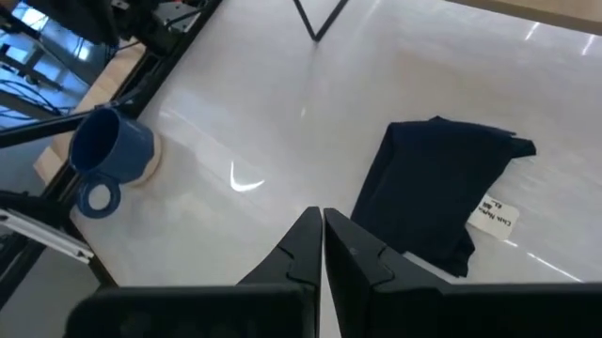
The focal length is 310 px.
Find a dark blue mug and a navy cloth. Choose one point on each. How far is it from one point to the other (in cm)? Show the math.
Dark blue mug: pixel (116, 145), depth ~ 43.8 cm
Navy cloth: pixel (442, 160), depth ~ 31.0 cm
Gap across the image ~ 41.0 cm
Depth gap = 43.8 - 31.0 = 12.8 cm
Distance = sqrt(gap across the image**2 + depth gap**2) = sqrt(41.0**2 + 12.8**2) = 43.0 cm
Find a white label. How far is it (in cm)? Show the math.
Location: (494, 216)
Edge pixels: (486, 232), (501, 203)
Apparent size = sqrt((501 - 486)**2 + (232 - 203)**2) = 33 px
Actual size ~ 3.4 cm
Depth = focal length * actual size / apparent size = 310 * 3.4 / 33 = 31.9 cm
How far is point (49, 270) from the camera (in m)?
0.53
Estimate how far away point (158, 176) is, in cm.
50.5
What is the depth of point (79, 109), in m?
0.64
